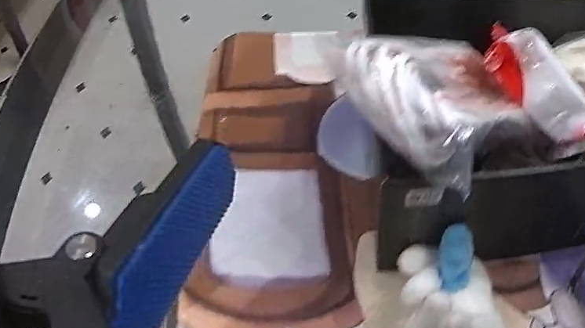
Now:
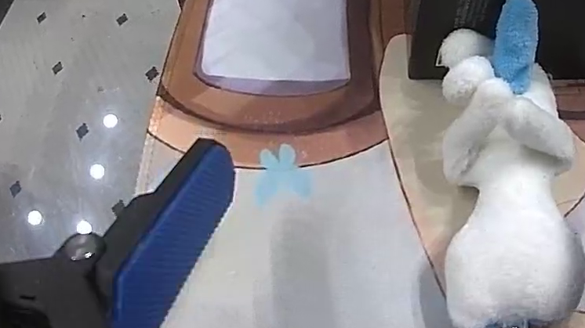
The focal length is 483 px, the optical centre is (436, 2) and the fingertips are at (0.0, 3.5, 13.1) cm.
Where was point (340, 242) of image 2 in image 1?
out of view
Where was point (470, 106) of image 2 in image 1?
[422, 309]
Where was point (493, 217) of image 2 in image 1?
out of view
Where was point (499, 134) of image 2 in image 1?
out of view
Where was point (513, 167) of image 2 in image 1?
out of view
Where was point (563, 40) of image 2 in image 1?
[498, 239]
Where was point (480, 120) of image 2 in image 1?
[430, 319]
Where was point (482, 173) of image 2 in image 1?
out of view
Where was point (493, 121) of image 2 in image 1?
[439, 321]
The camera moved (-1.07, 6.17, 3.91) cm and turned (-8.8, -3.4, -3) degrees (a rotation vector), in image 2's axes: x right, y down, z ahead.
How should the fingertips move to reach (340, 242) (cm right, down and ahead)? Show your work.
Match in image 1: out of view, so can't triangulate
Depth by eye: about 12.3 cm
Right of the camera: about -2.7 cm
Down from the camera: about 6.8 cm
From the fingertips = (right, down, depth) - fingertips = (-2.7, 6.8, 12.3) - (0.0, 3.5, 13.1) = (-2.7, 3.3, -0.8) cm
Between the fingers? no
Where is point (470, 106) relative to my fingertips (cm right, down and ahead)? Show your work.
Match in image 1: (422, 309)
Lens distortion: too large to triangulate
Depth by eye: about 13.2 cm
Right of the camera = (x - centre x) * depth / focal length = (470 - 436) * 13.2 / 483 = 0.9 cm
Down from the camera = (y - centre y) * depth / focal length = (106 - 2) * 13.2 / 483 = 2.8 cm
From the fingertips = (right, down, depth) - fingertips = (0.9, 2.8, 13.2) - (0.0, 3.5, 13.1) = (0.9, -0.7, 0.1) cm
Between the fingers? yes
